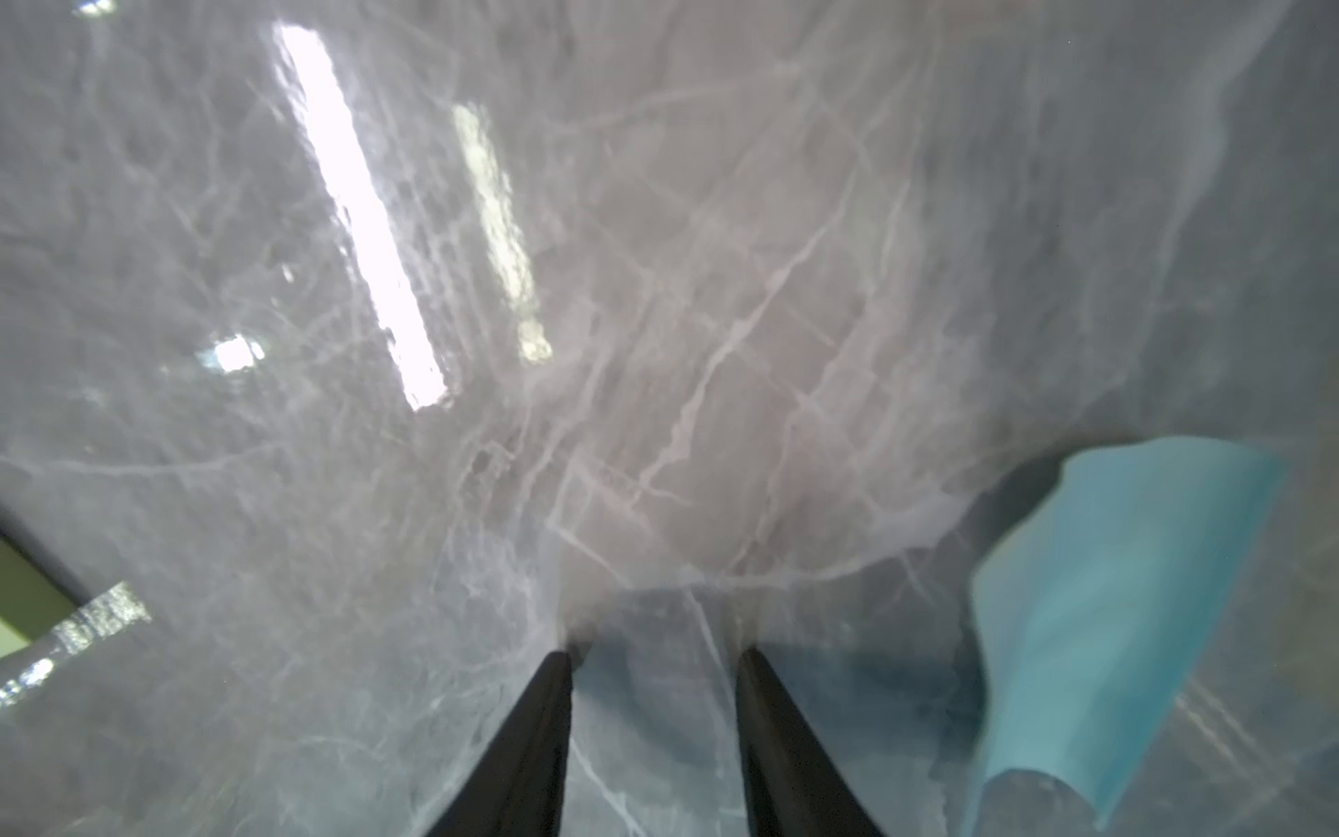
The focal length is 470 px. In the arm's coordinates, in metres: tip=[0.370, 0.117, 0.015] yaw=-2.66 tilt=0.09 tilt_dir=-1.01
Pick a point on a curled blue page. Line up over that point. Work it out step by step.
Curled blue page: at (1122, 616)
Going straight down, the gripper lands at: (658, 662)
Offset right in the picture ≈ 0.088 m
Offset up in the picture ≈ 0.015 m
Picture right, in the arm's axes = (cos(yaw), sin(yaw)) = (cos(-2.66), sin(-2.66)) = (-0.886, -0.463)
Picture up, in the arm's axes = (-sin(yaw), cos(yaw)) = (0.463, -0.886)
Move = offset right × picture right + offset up × picture up = 0.088 × (-0.886, -0.463) + 0.015 × (0.463, -0.886) = (-0.071, -0.054) m
New position = tip + move = (0.370, 0.117) + (-0.071, -0.054) = (0.299, 0.063) m
Distance to move = √((-0.071)² + (-0.054)²) = 0.089 m
Lined up before the move (within 0.02 m)? 0.089 ≥ 0.02, so no
